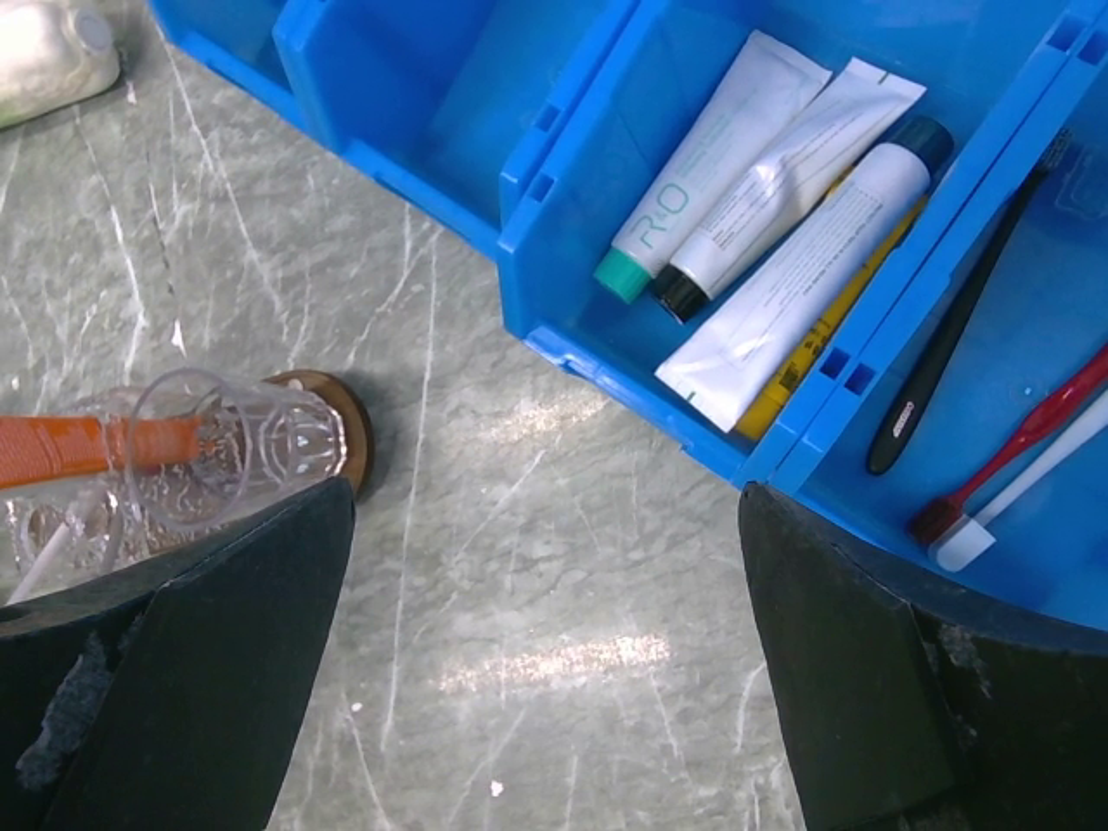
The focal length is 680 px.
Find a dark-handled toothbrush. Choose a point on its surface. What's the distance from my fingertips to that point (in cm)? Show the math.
Where the fingertips would meet: pixel (542, 496), depth ≈ 14.9 cm
Dark-handled toothbrush: pixel (902, 419), depth ≈ 33.6 cm
Forward = object depth − fingertip depth = 33.6 − 14.9 = 18.7 cm
Right of the fingertips ≈ 17.2 cm
Down from the fingertips ≈ -1.5 cm
Distance = √(forward² + right² + down²) = √(18.7² + 17.2² + (-1.5)²) = 25.5 cm
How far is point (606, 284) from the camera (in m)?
0.369
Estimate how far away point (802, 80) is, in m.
0.356
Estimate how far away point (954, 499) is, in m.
0.332
